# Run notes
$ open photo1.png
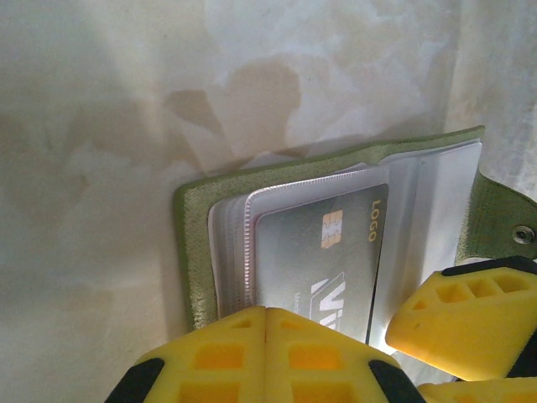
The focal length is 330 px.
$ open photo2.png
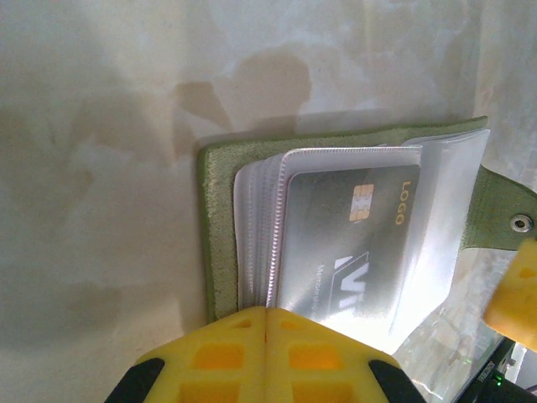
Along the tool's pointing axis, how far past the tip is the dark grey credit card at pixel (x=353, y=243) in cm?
1.7 cm.
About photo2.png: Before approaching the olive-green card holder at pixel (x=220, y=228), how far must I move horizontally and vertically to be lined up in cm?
1.1 cm to the left, 3.1 cm up.
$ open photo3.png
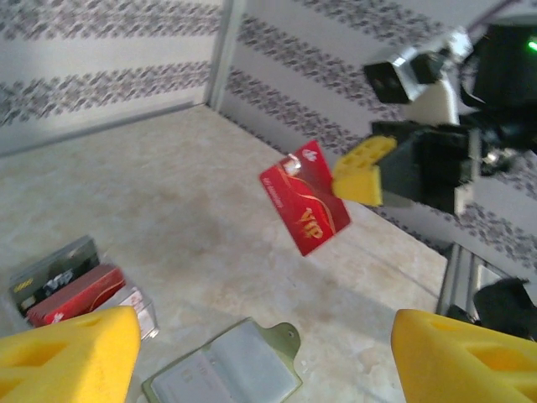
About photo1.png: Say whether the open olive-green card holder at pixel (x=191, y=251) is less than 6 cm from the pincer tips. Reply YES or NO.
YES.
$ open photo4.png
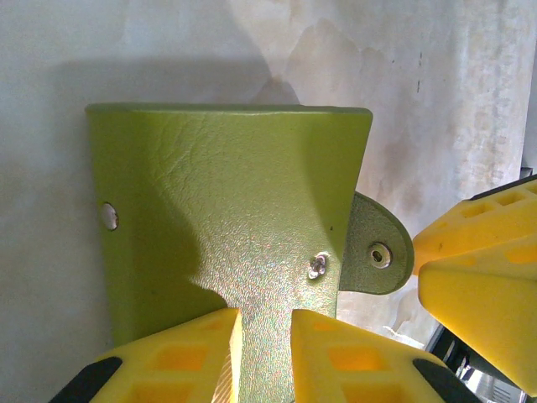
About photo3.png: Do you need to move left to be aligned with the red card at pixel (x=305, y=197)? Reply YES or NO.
NO.
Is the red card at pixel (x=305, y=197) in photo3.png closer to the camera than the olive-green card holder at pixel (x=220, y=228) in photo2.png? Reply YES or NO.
NO.
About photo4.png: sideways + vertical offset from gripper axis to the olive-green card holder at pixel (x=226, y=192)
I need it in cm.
0.9 cm to the left, 4.0 cm up.
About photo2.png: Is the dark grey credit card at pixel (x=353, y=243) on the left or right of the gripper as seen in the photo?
Right.
